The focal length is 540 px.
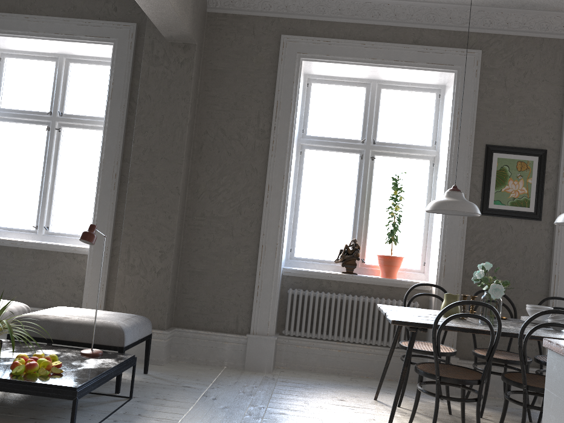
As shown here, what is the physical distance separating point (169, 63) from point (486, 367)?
3.49m

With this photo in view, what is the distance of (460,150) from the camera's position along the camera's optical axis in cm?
461

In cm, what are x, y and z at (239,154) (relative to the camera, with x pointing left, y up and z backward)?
(38, 51, -480)

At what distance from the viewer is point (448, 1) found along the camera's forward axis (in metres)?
4.52

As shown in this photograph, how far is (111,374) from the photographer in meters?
3.18

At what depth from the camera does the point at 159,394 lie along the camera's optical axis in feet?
12.2

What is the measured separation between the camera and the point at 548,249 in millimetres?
4511

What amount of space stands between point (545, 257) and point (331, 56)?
254 centimetres

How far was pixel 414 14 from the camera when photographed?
4.70 meters

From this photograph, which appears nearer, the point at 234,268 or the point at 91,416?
the point at 91,416

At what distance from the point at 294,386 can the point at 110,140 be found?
2.69 metres

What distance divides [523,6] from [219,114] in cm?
275

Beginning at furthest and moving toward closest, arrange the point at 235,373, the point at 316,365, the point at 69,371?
the point at 316,365
the point at 235,373
the point at 69,371

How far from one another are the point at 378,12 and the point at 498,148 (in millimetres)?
1596

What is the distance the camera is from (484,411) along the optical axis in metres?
4.02

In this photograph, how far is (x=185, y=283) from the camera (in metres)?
4.77

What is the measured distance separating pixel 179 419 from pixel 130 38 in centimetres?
337

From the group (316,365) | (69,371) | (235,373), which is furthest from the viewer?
(316,365)

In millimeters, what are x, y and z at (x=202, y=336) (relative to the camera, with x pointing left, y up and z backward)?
(690, -1094, -4676)

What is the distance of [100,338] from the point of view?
368 centimetres

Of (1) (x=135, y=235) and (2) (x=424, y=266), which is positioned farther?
(2) (x=424, y=266)

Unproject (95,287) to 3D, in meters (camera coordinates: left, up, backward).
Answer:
(1.65, -0.68, -4.80)

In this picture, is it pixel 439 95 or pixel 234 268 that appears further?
pixel 439 95
